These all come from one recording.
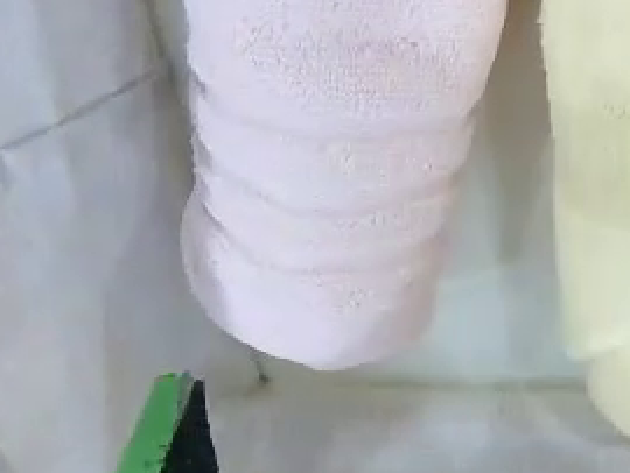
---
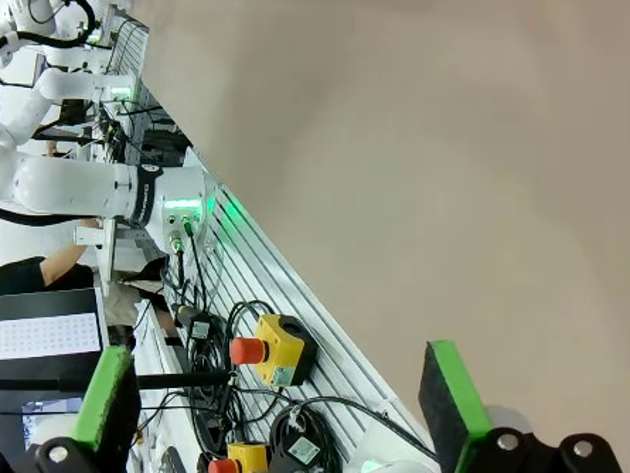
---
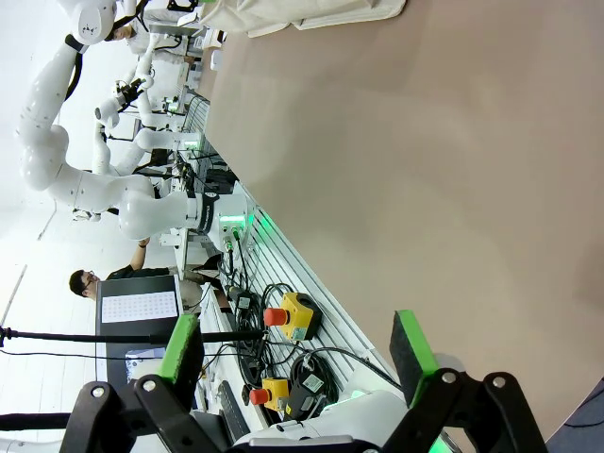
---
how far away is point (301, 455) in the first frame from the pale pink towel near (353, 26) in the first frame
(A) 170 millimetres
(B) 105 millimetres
(A) 170 millimetres
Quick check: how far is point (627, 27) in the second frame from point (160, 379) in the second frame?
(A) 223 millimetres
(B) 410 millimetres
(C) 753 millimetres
(C) 753 millimetres
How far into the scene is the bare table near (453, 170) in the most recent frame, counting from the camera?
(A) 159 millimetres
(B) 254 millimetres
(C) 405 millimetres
(B) 254 millimetres
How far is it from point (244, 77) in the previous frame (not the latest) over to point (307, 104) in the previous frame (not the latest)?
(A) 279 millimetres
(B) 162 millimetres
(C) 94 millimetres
(B) 162 millimetres
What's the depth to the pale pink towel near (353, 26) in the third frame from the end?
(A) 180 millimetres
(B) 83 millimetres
(A) 180 millimetres
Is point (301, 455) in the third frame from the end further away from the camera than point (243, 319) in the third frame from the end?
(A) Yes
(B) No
(A) Yes
